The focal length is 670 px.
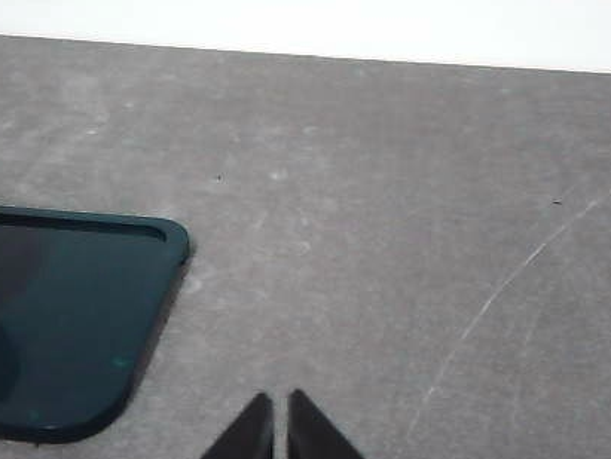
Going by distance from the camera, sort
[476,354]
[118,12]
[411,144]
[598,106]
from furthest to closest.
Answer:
[118,12], [598,106], [411,144], [476,354]

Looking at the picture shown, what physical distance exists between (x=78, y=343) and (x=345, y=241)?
0.164 metres

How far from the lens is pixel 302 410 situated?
11.1 cm

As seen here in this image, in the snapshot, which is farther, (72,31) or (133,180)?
(72,31)

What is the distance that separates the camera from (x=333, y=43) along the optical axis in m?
0.683

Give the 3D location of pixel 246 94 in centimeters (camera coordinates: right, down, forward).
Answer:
(-5.3, -12.0, 59.6)

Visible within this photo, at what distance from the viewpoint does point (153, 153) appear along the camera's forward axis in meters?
0.481

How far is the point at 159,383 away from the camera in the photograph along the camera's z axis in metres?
0.286

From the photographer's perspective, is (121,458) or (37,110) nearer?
(121,458)

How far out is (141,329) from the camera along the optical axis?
309mm

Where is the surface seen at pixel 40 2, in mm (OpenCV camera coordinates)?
(-269, -231, 683)

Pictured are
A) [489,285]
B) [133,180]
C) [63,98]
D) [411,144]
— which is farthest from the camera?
[63,98]

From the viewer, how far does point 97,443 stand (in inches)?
10.09

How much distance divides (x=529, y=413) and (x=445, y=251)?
0.124 metres

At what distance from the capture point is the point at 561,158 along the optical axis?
1.667 ft

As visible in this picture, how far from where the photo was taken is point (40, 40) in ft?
2.283

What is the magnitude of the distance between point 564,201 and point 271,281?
216mm

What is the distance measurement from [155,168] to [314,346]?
0.209 m

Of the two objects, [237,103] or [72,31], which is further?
[72,31]

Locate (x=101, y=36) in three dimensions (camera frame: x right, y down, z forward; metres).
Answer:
(-0.211, -0.200, 0.695)

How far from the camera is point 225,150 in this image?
19.36 inches

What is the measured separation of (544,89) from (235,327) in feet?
1.464

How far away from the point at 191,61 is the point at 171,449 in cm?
48.1
